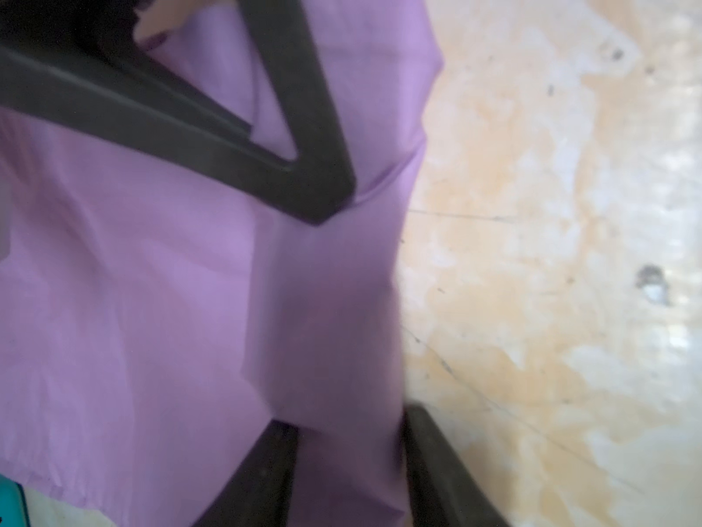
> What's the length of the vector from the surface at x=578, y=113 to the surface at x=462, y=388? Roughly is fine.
That's roughly 3 in.
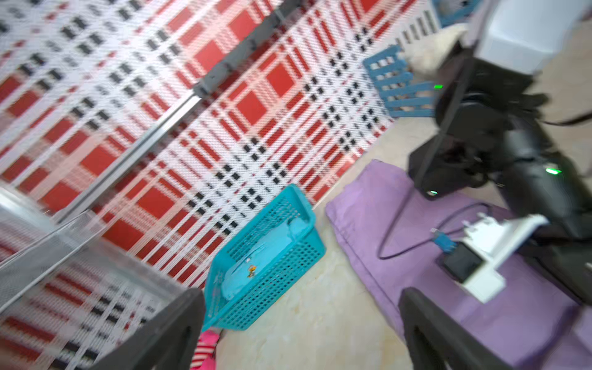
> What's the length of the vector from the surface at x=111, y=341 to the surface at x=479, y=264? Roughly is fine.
That's roughly 26 in.
